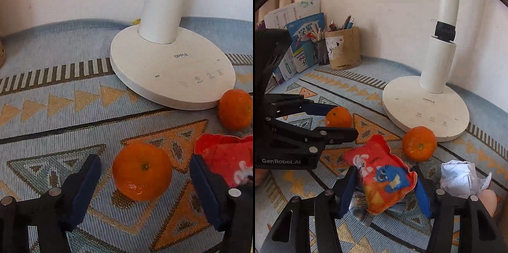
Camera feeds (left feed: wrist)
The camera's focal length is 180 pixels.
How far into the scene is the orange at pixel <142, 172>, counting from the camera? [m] 0.099m
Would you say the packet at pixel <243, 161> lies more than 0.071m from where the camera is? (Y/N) Y
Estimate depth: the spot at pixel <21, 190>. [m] 0.112m
